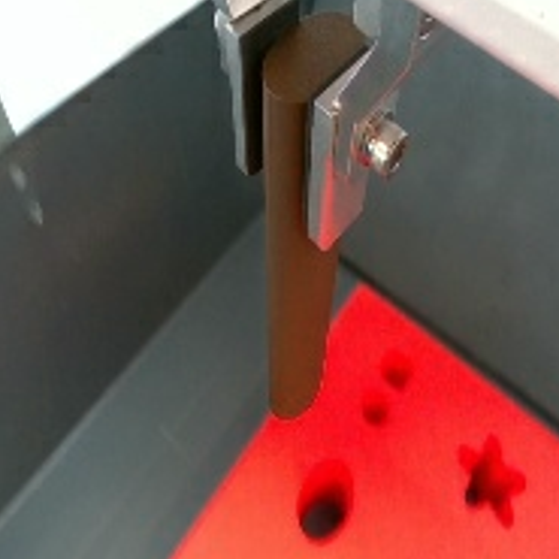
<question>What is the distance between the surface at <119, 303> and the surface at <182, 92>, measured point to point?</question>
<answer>11.9cm.</answer>
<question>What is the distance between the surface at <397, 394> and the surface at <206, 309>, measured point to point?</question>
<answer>16.1cm.</answer>
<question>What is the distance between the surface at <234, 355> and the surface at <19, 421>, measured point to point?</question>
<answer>14.6cm.</answer>
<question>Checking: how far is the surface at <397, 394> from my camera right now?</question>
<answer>28.6cm.</answer>
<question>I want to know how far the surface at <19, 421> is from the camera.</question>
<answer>29.2cm.</answer>
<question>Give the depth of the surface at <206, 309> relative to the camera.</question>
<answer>37.7cm.</answer>
